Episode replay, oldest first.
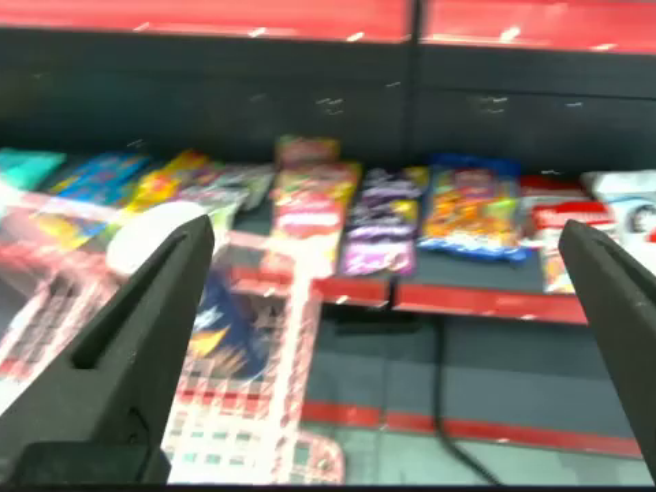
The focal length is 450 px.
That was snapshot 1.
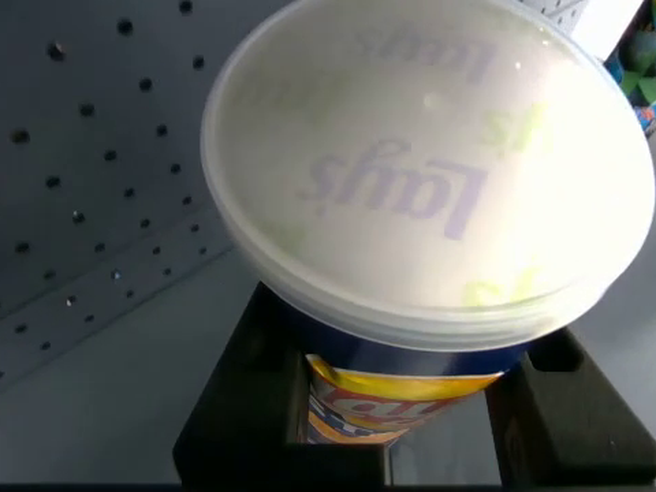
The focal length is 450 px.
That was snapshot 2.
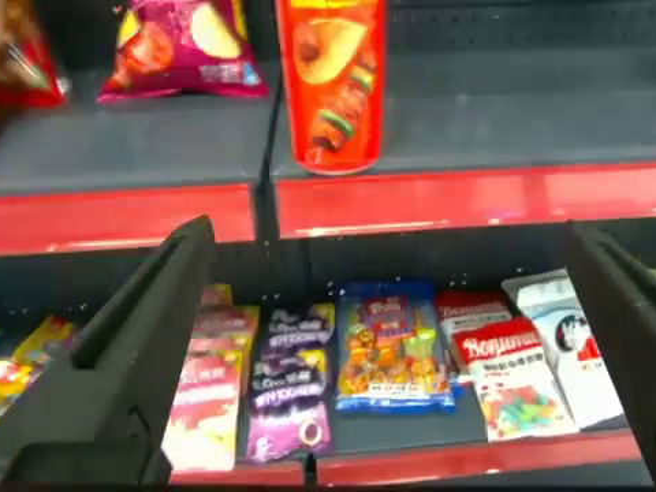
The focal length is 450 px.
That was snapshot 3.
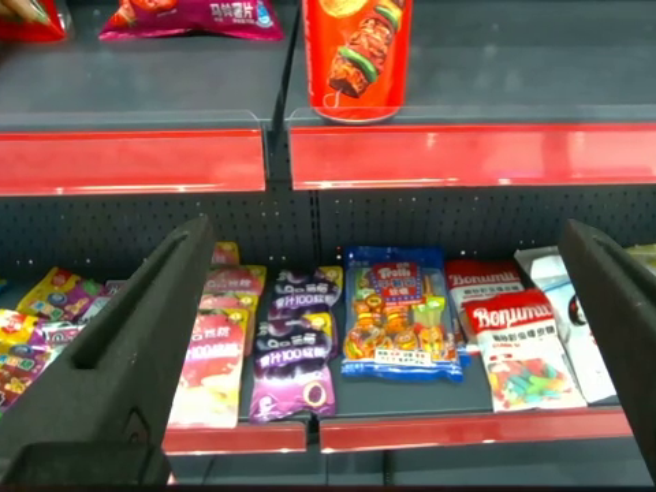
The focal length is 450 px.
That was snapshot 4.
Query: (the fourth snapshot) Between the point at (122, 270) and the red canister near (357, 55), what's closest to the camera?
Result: red canister near (357, 55)
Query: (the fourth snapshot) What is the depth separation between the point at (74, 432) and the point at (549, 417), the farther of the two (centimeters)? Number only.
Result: 49.3
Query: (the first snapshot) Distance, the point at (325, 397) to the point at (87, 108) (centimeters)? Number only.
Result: 76.0
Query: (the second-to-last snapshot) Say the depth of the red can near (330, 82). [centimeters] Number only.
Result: 27.6
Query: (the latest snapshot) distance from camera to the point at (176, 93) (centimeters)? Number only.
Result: 32.6
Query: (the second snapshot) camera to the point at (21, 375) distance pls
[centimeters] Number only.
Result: 24.7
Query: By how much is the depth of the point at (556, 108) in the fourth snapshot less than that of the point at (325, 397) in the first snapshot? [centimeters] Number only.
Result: 69.4
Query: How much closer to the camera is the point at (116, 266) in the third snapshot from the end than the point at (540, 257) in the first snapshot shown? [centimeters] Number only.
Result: 43.7
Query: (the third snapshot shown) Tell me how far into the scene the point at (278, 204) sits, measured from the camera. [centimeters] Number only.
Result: 31.4
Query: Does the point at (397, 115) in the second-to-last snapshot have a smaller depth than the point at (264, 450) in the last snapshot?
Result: Yes.
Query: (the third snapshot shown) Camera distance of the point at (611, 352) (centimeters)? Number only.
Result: 9.8
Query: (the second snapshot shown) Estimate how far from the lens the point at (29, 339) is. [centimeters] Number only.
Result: 23.9
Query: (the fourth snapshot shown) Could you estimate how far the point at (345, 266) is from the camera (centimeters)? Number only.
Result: 70.9
